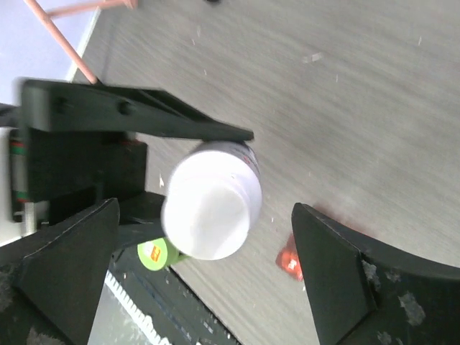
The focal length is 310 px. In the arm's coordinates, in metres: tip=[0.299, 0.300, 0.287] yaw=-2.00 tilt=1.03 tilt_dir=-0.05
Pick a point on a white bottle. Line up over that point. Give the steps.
White bottle: at (212, 205)
Where the gripper would land: (202, 208)
Error right in the picture ≈ 0.013 m
Error up in the picture ≈ 0.003 m
Picture right, in the arm's axes = (cos(yaw), sin(yaw)) = (cos(-2.00), sin(-2.00)) = (-0.416, -0.909)
Picture up, in the arm's axes = (-sin(yaw), cos(yaw)) = (0.909, -0.416)
Move = error right × picture right + error up × picture up = 0.013 × (-0.416, -0.909) + 0.003 × (0.909, -0.416) = (-0.003, -0.013) m
Goal = tip + move = (0.299, 0.300) + (-0.003, -0.013) = (0.296, 0.287) m
Length of the move = √((-0.003)² + (-0.013)²) = 0.013 m
Lined up to begin with (within 0.02 m)? 0.013 < 0.02, so yes
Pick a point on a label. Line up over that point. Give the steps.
Label: at (223, 147)
Where the gripper would land: (202, 208)
Error right in the picture ≈ 0.000 m
Error up in the picture ≈ 0.032 m
Picture right, in the arm's axes = (cos(yaw), sin(yaw)) = (cos(-2.00), sin(-2.00)) = (-0.416, -0.909)
Picture up, in the arm's axes = (-sin(yaw), cos(yaw)) = (0.909, -0.416)
Move = error right × picture right + error up × picture up = 0.000 × (-0.416, -0.909) + 0.032 × (0.909, -0.416) = (0.029, -0.013) m
Goal = tip + move = (0.299, 0.300) + (0.029, -0.013) = (0.328, 0.287) m
Length of the move = √(0.029² + (-0.013)²) = 0.032 m
Lined up to begin with (within 0.02 m)? 0.032 ≥ 0.02, so no
